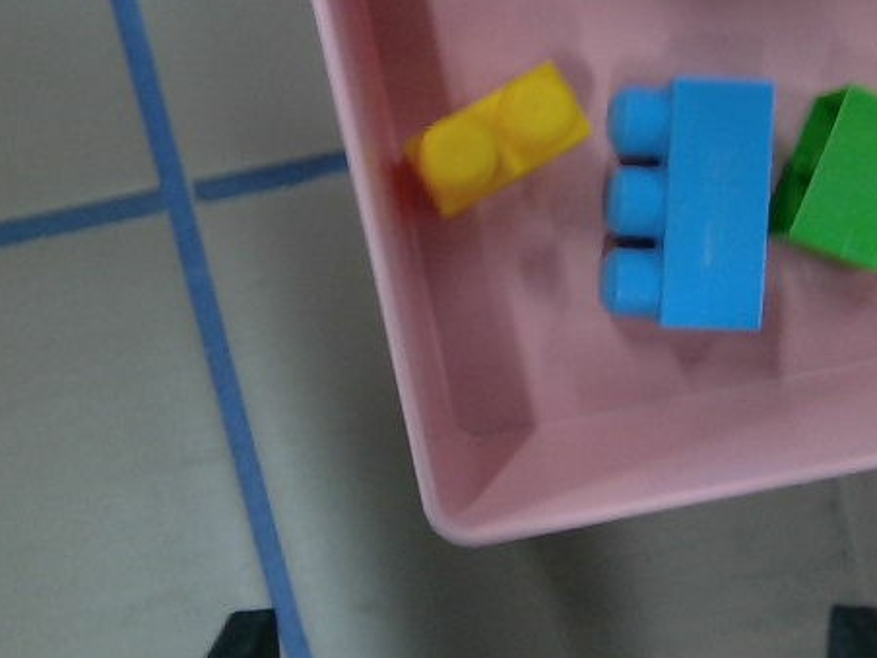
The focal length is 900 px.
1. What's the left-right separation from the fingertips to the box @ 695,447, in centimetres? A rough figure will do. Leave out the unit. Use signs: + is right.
6
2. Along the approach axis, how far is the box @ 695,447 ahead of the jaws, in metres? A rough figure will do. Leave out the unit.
0.15
